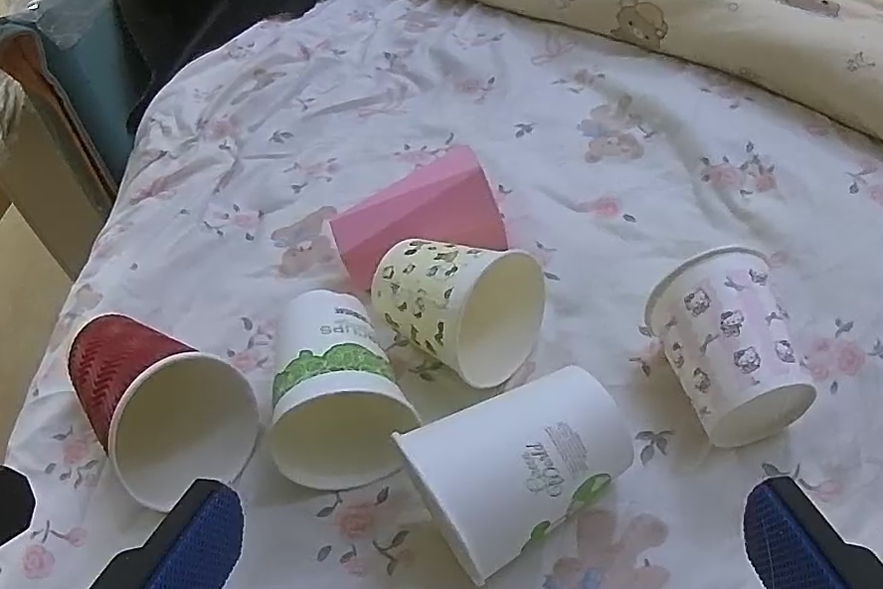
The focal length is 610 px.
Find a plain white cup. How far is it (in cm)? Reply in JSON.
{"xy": [518, 465], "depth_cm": 22.0}
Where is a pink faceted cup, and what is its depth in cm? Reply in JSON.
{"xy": [417, 216], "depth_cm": 34.6}
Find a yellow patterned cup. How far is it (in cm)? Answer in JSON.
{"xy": [461, 305], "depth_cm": 28.1}
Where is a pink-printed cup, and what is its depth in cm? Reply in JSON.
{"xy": [727, 350], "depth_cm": 24.3}
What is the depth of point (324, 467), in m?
0.286
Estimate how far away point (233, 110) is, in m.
0.573
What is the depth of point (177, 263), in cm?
40.9
